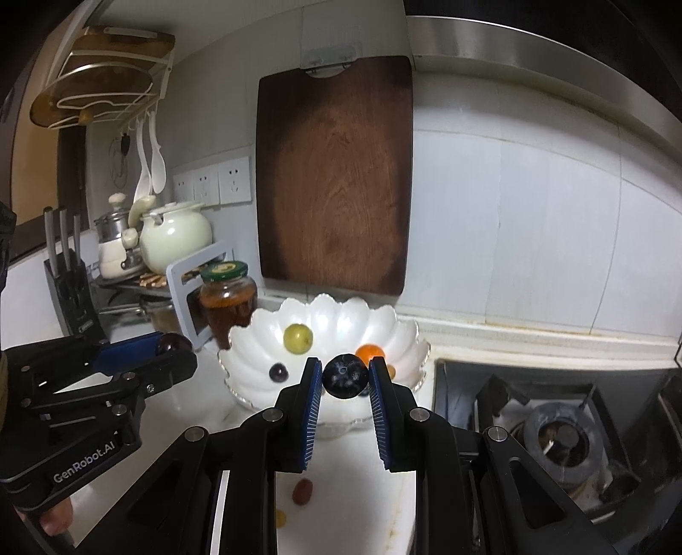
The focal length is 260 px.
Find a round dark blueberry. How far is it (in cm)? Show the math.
Pixel: (344, 376)
Opposite edges: (329, 393), (361, 360)
Size in pixels = sqrt((361 - 329)**2 + (393 - 360)**2) = 46 px
Physical size ~ 2.1 cm
Distance from the camera = focal length * physical size / size in pixels = 260 * 2.1 / 46 = 11.9 cm
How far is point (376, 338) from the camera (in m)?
0.431
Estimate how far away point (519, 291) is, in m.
0.377
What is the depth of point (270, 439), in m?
0.069
